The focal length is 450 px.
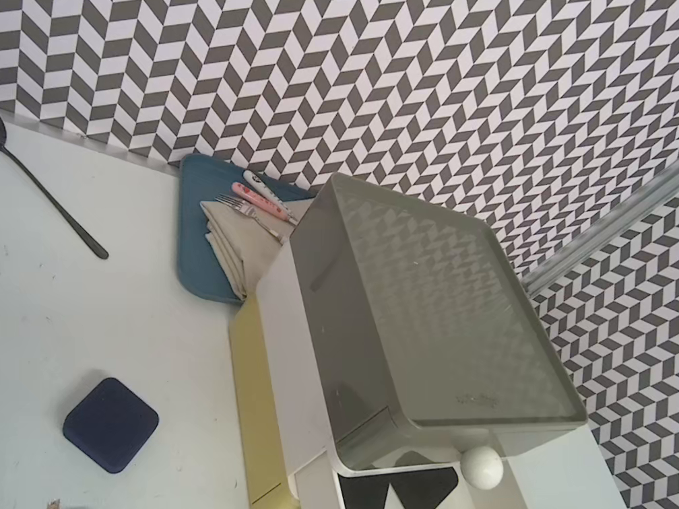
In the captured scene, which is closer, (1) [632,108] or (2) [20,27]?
(2) [20,27]

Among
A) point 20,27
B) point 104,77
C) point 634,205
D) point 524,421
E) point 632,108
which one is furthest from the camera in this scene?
point 634,205

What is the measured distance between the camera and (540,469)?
0.662 metres

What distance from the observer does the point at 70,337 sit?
38.0 cm

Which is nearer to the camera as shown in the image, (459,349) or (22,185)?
(459,349)

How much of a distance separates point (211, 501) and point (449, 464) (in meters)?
0.201

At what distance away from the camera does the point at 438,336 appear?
0.337 metres

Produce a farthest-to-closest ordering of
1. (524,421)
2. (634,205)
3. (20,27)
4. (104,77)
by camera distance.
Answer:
1. (634,205)
2. (104,77)
3. (20,27)
4. (524,421)

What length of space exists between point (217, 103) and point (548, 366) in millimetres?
441

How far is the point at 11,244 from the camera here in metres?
0.395

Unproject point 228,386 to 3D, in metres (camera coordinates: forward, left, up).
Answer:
(0.446, 0.113, -0.127)

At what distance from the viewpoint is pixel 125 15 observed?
0.453 metres

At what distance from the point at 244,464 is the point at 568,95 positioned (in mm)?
630

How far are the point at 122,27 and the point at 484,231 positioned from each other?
0.420 metres

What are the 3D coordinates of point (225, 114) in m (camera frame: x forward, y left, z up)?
(0.564, 0.144, 0.162)

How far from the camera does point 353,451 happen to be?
0.293 meters

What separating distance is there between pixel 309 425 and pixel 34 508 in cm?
20.8

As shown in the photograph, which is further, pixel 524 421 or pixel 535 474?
pixel 535 474

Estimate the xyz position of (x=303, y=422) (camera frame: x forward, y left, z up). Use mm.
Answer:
(336, 28, -120)

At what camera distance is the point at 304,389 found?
13.51 inches

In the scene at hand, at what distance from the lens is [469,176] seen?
75.7 centimetres

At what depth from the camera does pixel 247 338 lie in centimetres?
43.5

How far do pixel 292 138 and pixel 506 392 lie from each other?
40.9 centimetres
